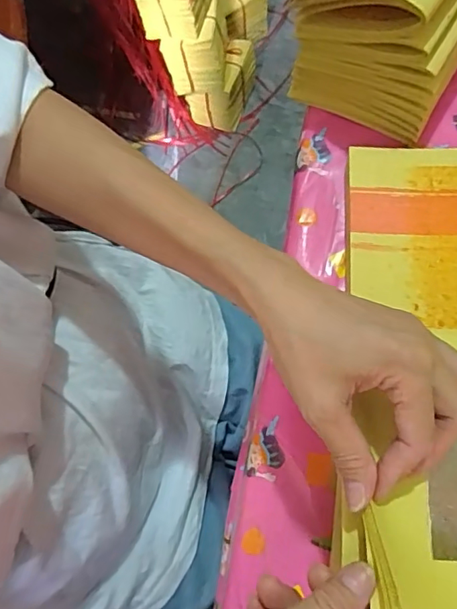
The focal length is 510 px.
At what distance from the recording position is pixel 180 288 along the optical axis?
1.750 feet

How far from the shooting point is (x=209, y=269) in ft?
0.931

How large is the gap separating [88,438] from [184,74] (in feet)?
3.259

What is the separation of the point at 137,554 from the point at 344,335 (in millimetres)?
353

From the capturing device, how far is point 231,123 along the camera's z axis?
130.3 cm

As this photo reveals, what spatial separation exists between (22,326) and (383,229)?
25.7 cm

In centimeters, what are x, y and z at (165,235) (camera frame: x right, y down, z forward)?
(-3.3, -3.8, 29.6)

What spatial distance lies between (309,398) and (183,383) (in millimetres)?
285

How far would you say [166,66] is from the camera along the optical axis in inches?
46.74

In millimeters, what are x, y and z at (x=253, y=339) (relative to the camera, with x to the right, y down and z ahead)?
(31, 41, 558)

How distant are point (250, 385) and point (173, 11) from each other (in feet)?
2.814

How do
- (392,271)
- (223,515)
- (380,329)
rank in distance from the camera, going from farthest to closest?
(223,515) > (392,271) > (380,329)

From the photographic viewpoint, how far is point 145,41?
1.163 meters

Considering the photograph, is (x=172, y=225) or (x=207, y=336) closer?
(x=172, y=225)

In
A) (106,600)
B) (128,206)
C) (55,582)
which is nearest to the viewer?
(128,206)

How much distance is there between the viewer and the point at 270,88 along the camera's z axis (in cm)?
137.5

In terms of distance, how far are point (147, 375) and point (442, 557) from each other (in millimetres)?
305

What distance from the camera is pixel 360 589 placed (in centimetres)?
22.9

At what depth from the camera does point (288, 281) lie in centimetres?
26.6

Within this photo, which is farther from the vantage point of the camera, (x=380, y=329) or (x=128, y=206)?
(x=128, y=206)

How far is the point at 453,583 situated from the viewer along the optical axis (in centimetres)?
25.2

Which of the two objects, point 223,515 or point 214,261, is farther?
point 223,515

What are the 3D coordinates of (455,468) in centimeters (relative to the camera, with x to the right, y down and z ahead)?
(13.2, 9.5, 27.3)
